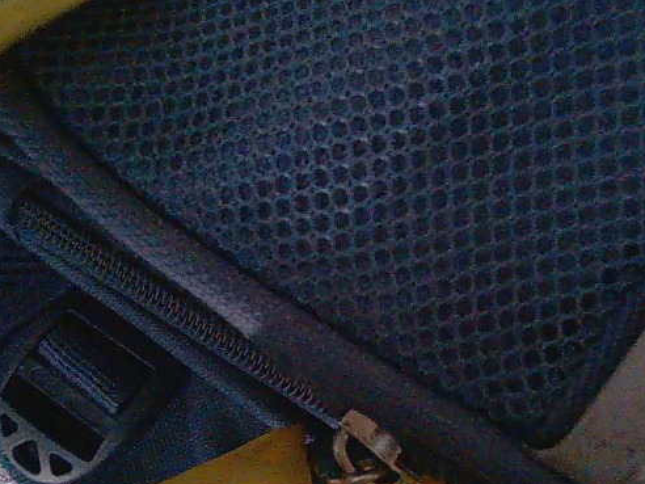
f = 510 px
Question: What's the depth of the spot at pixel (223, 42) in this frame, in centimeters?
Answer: Maybe 8.2 cm.

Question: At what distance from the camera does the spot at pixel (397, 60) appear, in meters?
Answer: I'd say 0.074 m.

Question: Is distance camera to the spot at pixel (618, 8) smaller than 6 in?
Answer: Yes

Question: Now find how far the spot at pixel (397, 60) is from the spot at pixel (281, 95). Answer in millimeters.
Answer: ~18 mm

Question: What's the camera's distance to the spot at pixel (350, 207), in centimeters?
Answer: The camera is 7.3 cm from the spot at pixel (350, 207).

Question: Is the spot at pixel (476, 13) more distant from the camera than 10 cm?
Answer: No

